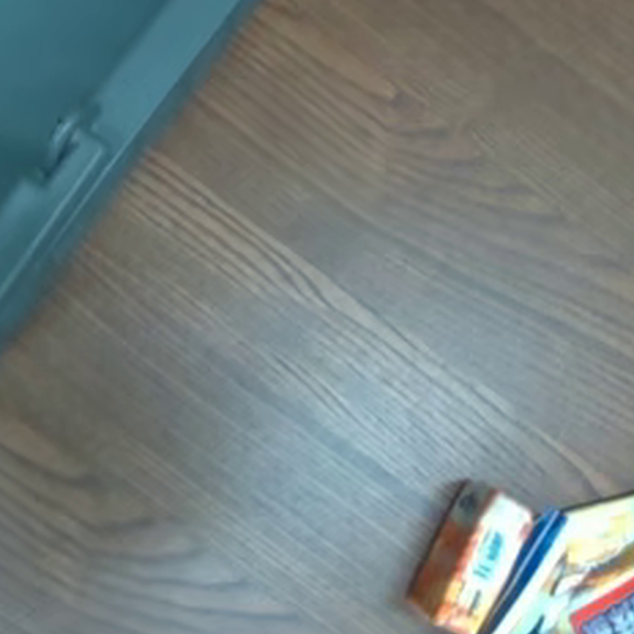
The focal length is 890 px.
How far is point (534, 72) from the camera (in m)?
0.583
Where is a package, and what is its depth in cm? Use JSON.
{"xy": [479, 539], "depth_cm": 47.9}
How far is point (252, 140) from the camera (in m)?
0.529
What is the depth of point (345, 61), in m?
0.553
